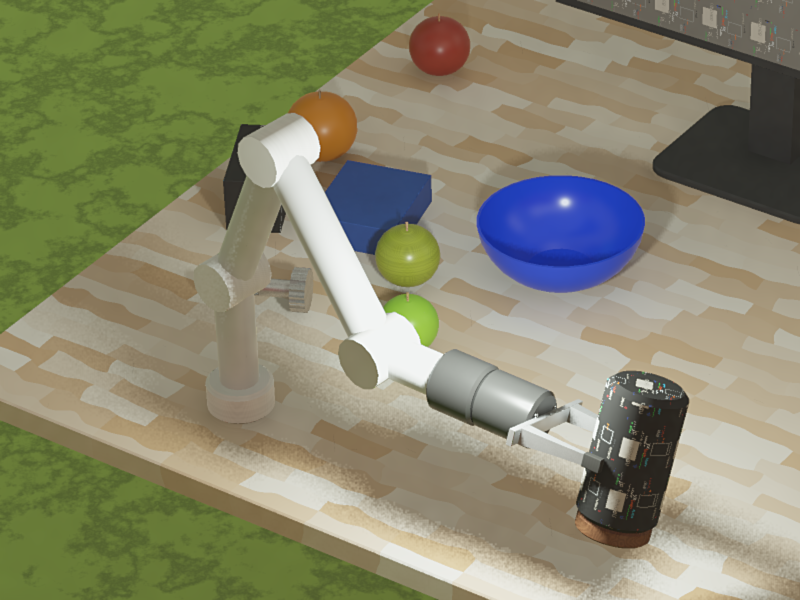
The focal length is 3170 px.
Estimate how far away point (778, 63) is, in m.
3.493
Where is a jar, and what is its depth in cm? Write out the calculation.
Pixel: (631, 458)
Endpoints: (607, 545), (652, 373)
Span in the image = sqrt((652 - 607)**2 + (545 - 373)**2) = 178 px
True span ~ 15.9 cm
Depth = focal length * true span / span in the image = 3170 * 15.9 / 178 = 283.2 cm
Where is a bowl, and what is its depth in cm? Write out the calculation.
Pixel: (560, 231)
Endpoints: (479, 234), (642, 234)
Span in the image = 642 - 479 = 163 px
True span ~ 17.5 cm
Depth = focal length * true span / span in the image = 3170 * 17.5 / 163 = 340.3 cm
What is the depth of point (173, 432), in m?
3.203
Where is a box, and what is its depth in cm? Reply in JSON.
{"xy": [376, 201], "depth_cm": 347.9}
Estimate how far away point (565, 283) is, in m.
3.332
